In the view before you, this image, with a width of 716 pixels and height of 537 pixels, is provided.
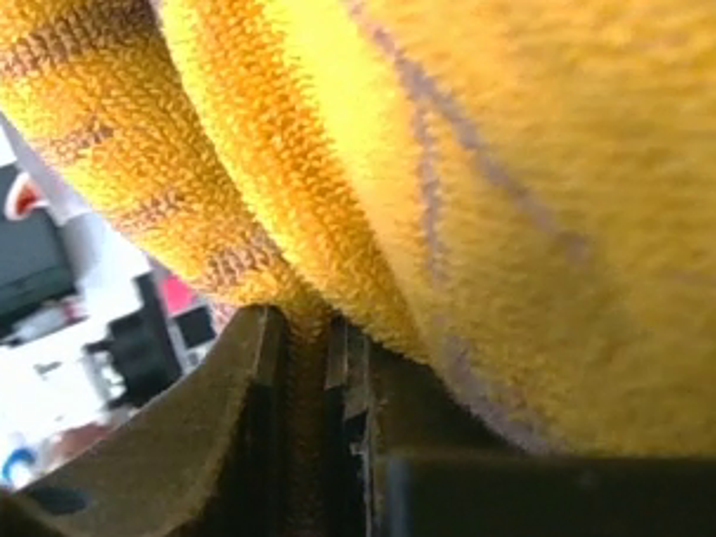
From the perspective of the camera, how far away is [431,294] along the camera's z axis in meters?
0.102

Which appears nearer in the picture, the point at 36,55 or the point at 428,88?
the point at 428,88

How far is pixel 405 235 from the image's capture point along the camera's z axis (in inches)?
3.99

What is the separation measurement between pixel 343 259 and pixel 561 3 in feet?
0.167

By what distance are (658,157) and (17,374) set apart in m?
1.245

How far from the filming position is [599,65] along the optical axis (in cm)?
7.2

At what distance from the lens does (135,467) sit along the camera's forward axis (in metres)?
0.082

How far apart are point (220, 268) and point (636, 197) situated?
69mm

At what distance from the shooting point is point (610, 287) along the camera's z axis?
82mm

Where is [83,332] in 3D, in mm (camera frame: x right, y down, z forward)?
(-324, 74, 1229)

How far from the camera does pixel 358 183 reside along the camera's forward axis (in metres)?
0.107

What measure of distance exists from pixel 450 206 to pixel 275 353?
32 mm

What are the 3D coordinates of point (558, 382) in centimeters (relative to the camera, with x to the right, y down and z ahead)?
(1.8, 1.0, 9.2)

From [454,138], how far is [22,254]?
2.674 m

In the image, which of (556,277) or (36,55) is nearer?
(556,277)

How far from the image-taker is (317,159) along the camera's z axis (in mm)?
112

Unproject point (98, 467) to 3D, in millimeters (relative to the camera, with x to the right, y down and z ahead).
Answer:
(-21, 16, 83)

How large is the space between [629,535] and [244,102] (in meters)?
0.086

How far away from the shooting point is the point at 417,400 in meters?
0.098

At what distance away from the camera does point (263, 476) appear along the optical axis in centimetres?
9.9
